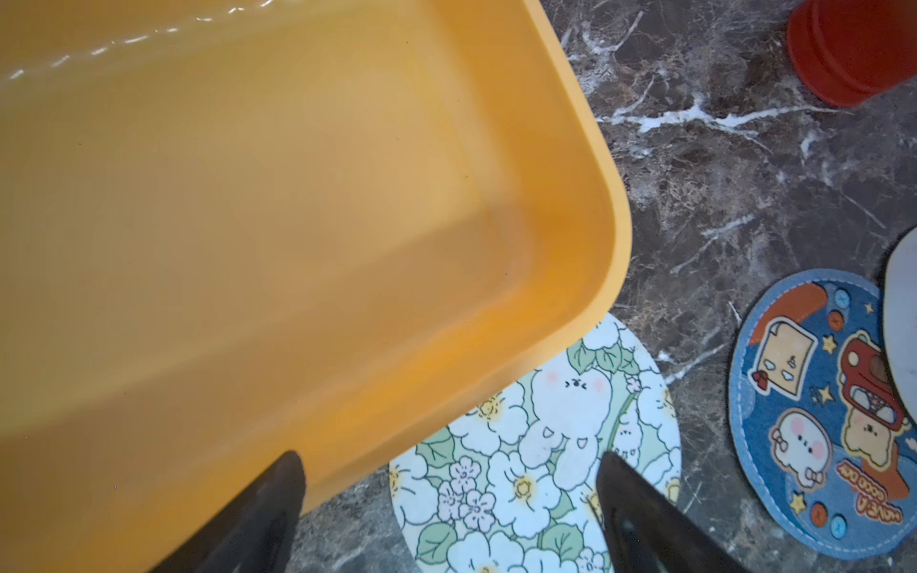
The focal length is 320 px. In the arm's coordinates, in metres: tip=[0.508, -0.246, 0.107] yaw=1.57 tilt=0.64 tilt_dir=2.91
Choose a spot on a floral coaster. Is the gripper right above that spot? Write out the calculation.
Floral coaster: pixel (495, 500)
Going straight down, the gripper lands at: (441, 442)
Error right in the image: about 0.042 m
Error up in the image: about -0.051 m
Image right, in the arm's axes = (cos(yaw), sin(yaw)) = (cos(1.57), sin(1.57)) = (0.001, 1.000)
Image up, in the arm's axes = (-sin(yaw), cos(yaw)) = (-1.000, 0.001)
Move = error right * image right + error up * image up = 0.042 * (0.001, 1.000) + (-0.051) * (-1.000, 0.001) = (0.051, 0.042) m
New position = tip + move = (0.508, -0.246) + (0.051, 0.042) = (0.559, -0.204) m
Length of the move = sqrt(0.051^2 + 0.042^2) = 0.066 m
Lined up (within 0.02 m)? 0.066 >= 0.02, so no
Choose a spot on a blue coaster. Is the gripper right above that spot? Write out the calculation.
Blue coaster: pixel (823, 430)
Going straight down, the gripper lands at: (441, 442)
Error right in the image: about 0.275 m
Error up in the image: about -0.024 m (as if seen from straight overhead; perspective puts the point's pixel above the landing spot)
Image right, in the arm's axes = (cos(yaw), sin(yaw)) = (cos(1.57), sin(1.57)) = (0.001, 1.000)
Image up, in the arm's axes = (-sin(yaw), cos(yaw)) = (-1.000, 0.001)
Move = error right * image right + error up * image up = 0.275 * (0.001, 1.000) + (-0.024) * (-1.000, 0.001) = (0.024, 0.275) m
New position = tip + move = (0.508, -0.246) + (0.024, 0.275) = (0.532, 0.029) m
Length of the move = sqrt(0.024^2 + 0.275^2) = 0.276 m
Lined up (within 0.02 m)? 0.276 >= 0.02, so no
